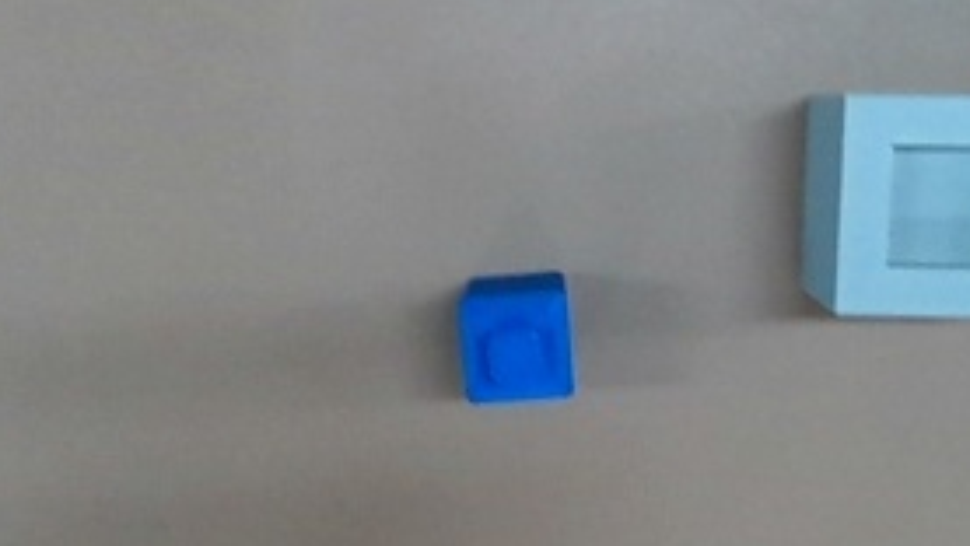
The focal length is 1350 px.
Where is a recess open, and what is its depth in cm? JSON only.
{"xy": [936, 208], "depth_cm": 55.3}
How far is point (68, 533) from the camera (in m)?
0.65
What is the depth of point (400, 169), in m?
0.63
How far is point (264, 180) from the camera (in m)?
0.63
